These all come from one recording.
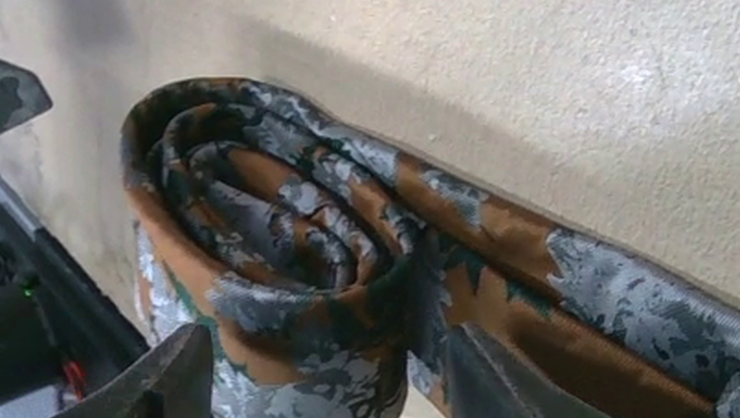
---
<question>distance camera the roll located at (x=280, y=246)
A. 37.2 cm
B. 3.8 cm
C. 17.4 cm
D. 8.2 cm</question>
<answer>C. 17.4 cm</answer>
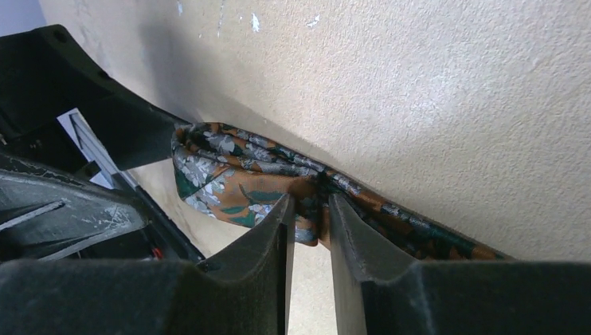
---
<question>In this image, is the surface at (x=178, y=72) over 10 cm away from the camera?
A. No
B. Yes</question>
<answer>B. Yes</answer>
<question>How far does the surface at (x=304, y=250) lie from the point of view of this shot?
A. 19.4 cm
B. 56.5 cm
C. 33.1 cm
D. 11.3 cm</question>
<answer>A. 19.4 cm</answer>
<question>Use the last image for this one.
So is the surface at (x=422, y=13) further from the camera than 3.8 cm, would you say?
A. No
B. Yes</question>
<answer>B. Yes</answer>
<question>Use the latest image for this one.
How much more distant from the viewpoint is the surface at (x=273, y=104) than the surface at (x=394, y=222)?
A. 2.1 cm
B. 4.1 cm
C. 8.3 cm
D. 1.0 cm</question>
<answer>B. 4.1 cm</answer>
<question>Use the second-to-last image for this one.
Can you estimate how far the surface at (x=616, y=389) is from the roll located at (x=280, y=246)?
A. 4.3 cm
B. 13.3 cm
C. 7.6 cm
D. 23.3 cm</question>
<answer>C. 7.6 cm</answer>
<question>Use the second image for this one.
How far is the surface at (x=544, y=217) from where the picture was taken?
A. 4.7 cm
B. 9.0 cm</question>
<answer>B. 9.0 cm</answer>
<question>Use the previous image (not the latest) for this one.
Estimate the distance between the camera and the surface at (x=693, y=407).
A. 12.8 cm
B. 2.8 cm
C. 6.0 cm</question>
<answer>A. 12.8 cm</answer>
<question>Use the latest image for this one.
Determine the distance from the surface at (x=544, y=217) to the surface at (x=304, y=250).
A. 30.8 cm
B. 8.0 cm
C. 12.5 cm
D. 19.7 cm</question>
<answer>C. 12.5 cm</answer>
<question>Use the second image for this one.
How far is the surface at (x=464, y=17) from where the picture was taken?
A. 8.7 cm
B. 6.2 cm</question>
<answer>A. 8.7 cm</answer>
